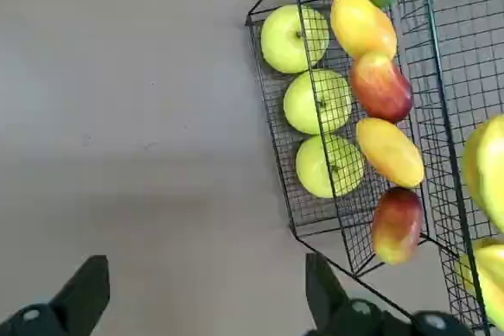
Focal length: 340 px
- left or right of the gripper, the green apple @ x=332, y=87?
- right
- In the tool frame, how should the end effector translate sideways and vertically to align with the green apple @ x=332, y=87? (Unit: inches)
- right: 6.8 in, up: 3.6 in
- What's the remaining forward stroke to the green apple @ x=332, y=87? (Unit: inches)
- roughly 15.5 in
